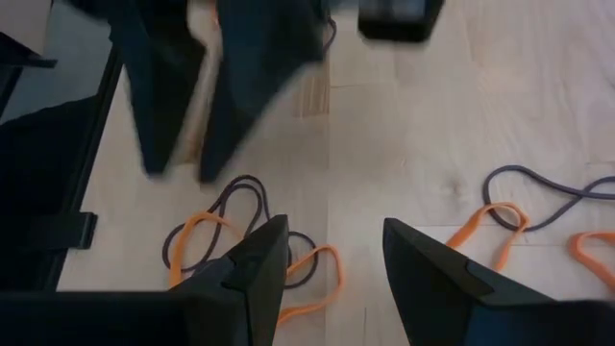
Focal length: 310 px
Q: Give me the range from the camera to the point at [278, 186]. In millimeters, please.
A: Around 197 millimeters.
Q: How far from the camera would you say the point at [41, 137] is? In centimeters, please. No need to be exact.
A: Roughly 26 centimeters.
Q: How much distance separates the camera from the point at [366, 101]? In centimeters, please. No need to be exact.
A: I'd say 20 centimeters.
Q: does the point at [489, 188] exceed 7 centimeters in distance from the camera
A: Yes.
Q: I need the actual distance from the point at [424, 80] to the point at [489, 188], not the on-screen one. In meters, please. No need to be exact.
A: Best guess: 0.08 meters.
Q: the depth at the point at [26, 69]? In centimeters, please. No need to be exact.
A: About 165 centimeters from the camera.
